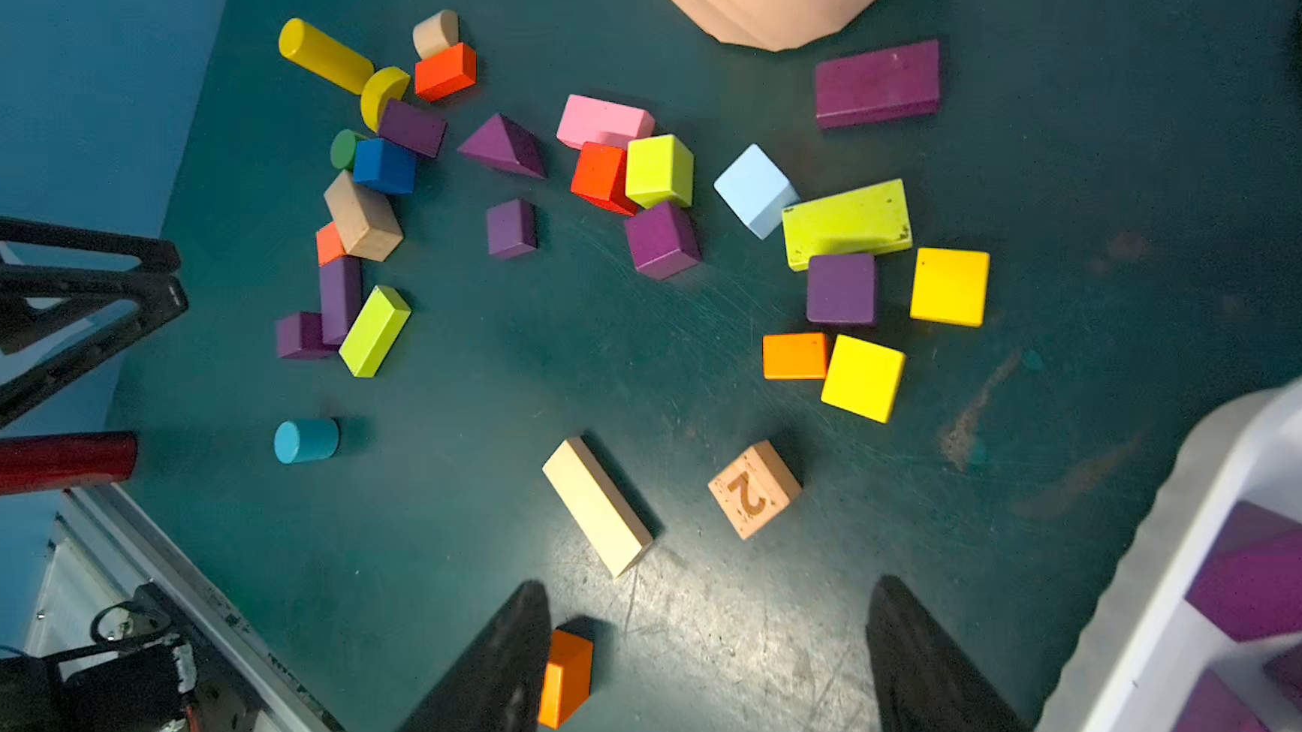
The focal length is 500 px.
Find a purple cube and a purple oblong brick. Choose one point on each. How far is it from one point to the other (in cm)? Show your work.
Purple cube: at (659, 228), depth ≈ 27.6 cm
Purple oblong brick: at (874, 87), depth ≈ 25.3 cm
Gap in the image plane ≈ 12.5 cm
Depth gap = 27.6 - 25.3 = 2.3 cm
Total distance = √(gap in the image plane² + depth gap²) = √(12.5² + 2.3²) = 12.7 cm
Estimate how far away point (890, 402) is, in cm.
22.2
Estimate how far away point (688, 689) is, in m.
0.27
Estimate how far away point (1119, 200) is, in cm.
22.1
